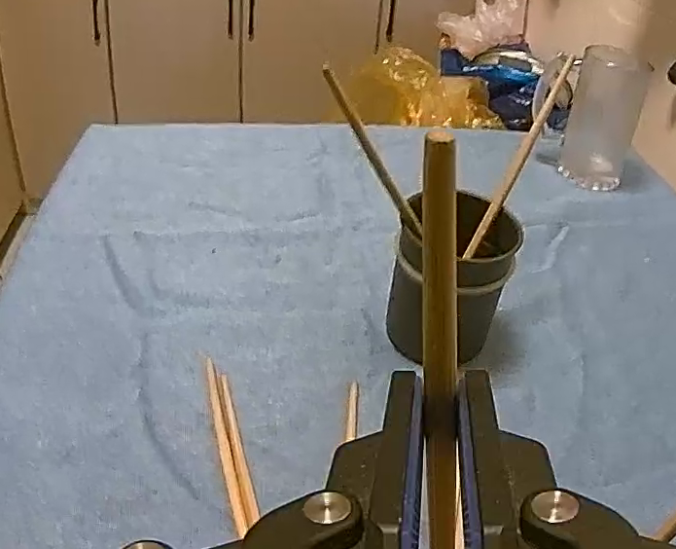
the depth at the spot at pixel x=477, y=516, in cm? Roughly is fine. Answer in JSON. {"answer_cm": 8}
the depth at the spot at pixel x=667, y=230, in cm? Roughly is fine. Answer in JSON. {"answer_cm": 57}
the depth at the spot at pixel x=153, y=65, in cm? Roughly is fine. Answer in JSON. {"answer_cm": 150}
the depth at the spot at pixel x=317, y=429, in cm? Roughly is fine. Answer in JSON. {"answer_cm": 37}
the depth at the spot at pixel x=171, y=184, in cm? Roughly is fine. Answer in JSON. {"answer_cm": 59}
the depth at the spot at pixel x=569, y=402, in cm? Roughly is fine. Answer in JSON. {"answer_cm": 39}
